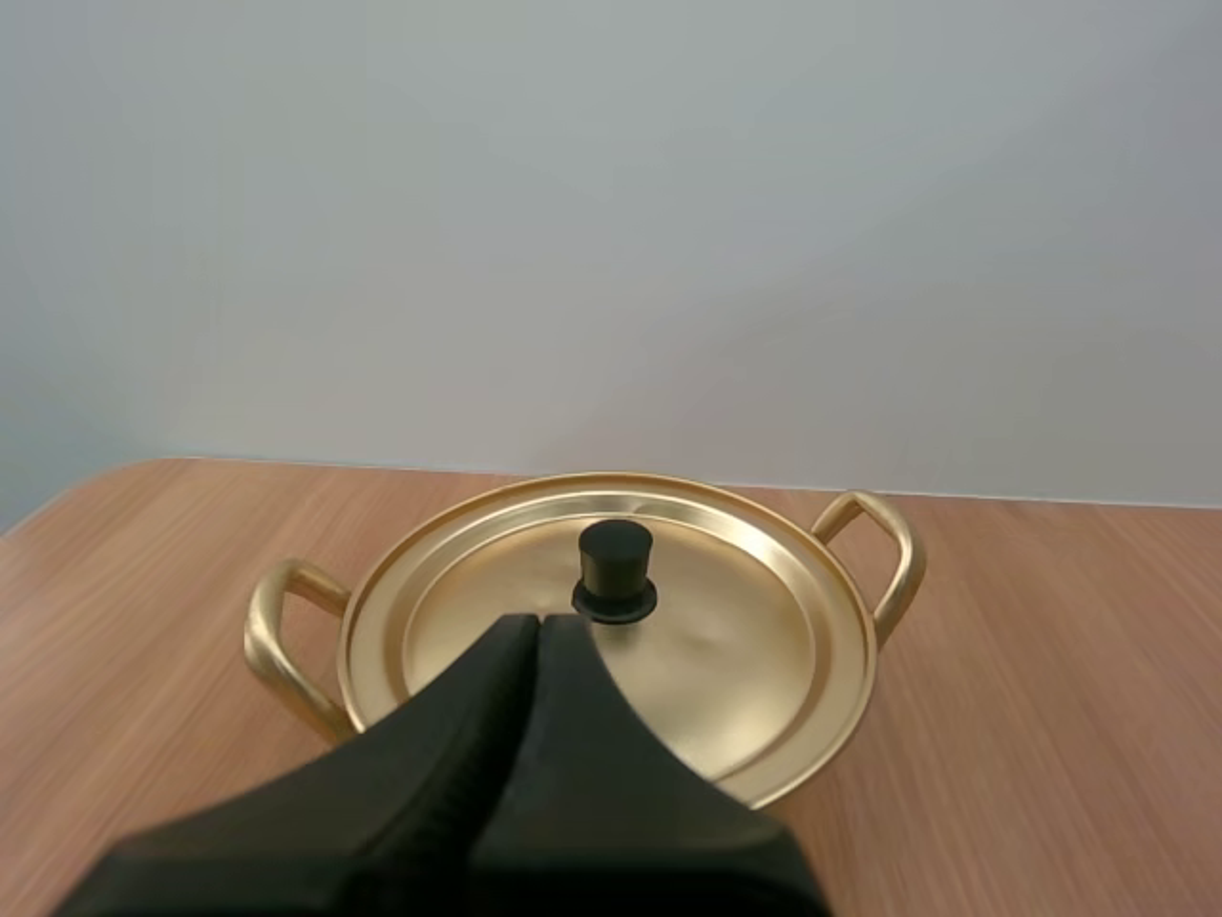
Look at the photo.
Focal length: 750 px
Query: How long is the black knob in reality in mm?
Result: 32 millimeters
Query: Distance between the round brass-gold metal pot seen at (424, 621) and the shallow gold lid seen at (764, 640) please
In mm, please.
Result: 110 millimeters
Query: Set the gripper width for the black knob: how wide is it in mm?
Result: 20 millimeters
